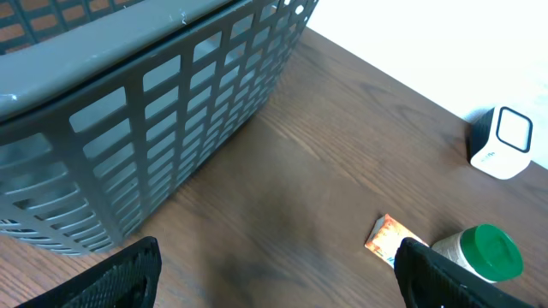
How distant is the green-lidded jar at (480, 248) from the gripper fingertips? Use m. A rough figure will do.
0.35m.
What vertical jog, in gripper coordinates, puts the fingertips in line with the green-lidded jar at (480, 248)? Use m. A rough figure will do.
0.18m down.
